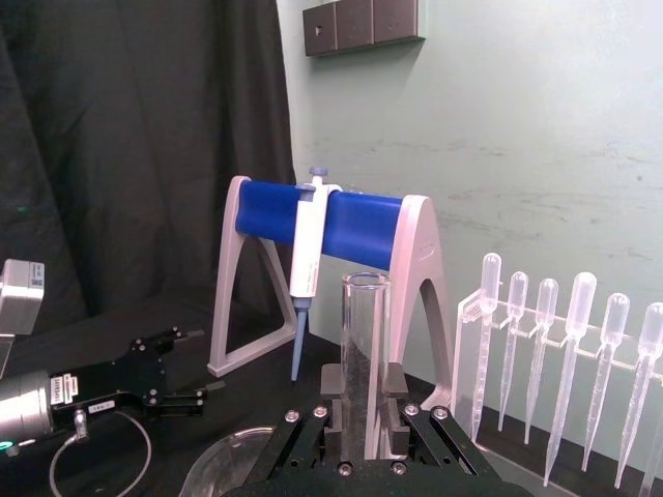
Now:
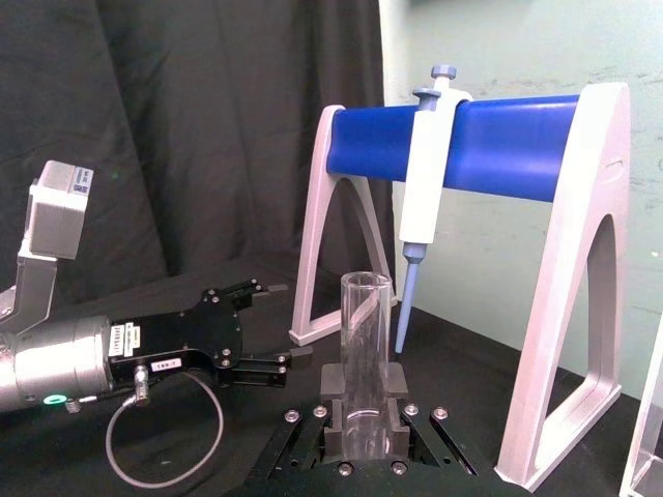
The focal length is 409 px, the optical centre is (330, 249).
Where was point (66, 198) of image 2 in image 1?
[27, 291]
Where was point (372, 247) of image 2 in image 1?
[278, 288]
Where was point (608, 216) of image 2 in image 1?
[427, 280]
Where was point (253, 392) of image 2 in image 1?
[176, 422]
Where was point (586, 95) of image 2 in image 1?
[405, 202]
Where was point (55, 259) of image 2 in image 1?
[13, 335]
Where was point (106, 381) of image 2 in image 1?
[48, 426]
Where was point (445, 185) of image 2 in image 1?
[323, 252]
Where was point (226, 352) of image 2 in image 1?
[153, 392]
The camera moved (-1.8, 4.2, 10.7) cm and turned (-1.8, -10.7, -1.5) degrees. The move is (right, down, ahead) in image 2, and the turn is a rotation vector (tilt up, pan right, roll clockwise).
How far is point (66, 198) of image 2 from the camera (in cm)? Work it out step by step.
In image 1: (27, 291)
Lens distortion: small
Without the rotation = (27, 291) rotated by (1.8, 10.7, 1.5) degrees = (132, 268)
Shift in y = 268 − 198 = 70 px
Pixels from centre = 268 − 249 = 19 px
Depth = (focal length × move down − pixels from centre × move ahead) ÷ shift = (409 × 4.2 − 19 × 10.7) ÷ 70 = (1717.8 − 203.3) ÷ 70 = 1514.5 ÷ 70 = 21.6 cm
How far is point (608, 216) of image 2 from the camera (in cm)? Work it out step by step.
In image 1: (427, 280)
Lens distortion: small
Without the rotation = (427, 280) rotated by (1.8, 10.7, 1.5) degrees = (511, 272)
Shift in x = 511 − 608 = -97 px
Pixels from centre = 511 − 330 = 181 px
Depth = (focal length × move right − pixels from centre × move ahead) ÷ shift = (409 × (-1.8) − 181 × 10.7) ÷ (-97) = (-736.2 − 1936.7) ÷ (-97) = -2672.9 ÷ (-97) = 27.6 cm
